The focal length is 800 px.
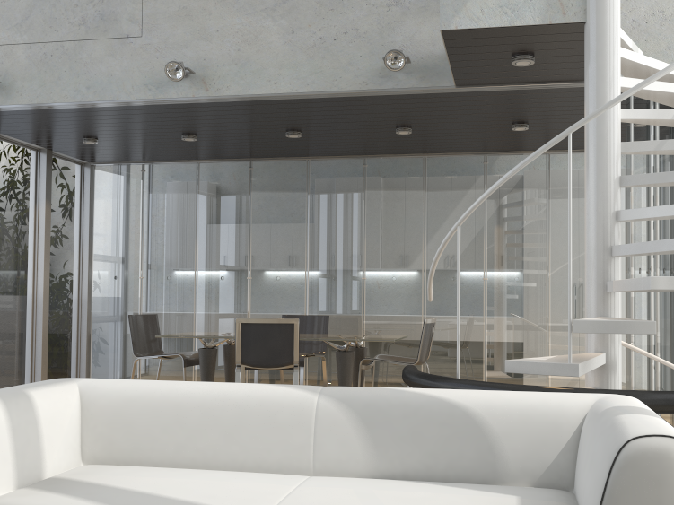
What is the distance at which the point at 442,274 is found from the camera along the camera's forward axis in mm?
8679

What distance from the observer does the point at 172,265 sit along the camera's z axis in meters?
9.36

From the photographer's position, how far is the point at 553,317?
27.6 ft

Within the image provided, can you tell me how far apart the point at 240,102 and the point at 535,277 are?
3.78 metres

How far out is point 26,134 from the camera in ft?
26.1

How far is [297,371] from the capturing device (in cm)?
683

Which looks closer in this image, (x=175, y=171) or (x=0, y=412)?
(x=0, y=412)

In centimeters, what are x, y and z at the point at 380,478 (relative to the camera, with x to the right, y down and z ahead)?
(17, 90, 313)

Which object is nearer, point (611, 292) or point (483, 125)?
point (611, 292)

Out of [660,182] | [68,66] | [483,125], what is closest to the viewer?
[660,182]

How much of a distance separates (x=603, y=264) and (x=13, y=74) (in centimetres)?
509

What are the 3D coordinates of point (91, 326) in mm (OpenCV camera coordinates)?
(-2924, 881, 9563)

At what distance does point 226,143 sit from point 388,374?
120 inches

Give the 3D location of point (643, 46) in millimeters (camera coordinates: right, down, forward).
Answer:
(2204, -1485, 5713)

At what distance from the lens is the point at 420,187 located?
8.81m

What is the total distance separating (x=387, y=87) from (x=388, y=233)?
2.92 meters

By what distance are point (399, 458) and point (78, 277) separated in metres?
7.28

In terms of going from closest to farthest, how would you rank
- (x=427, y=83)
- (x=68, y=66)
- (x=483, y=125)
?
(x=427, y=83) → (x=68, y=66) → (x=483, y=125)

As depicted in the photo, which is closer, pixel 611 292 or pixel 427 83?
pixel 611 292

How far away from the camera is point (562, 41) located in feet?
16.2

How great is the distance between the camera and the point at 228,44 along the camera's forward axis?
640 cm

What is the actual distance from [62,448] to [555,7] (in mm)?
3545

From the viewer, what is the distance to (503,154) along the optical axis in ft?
28.3
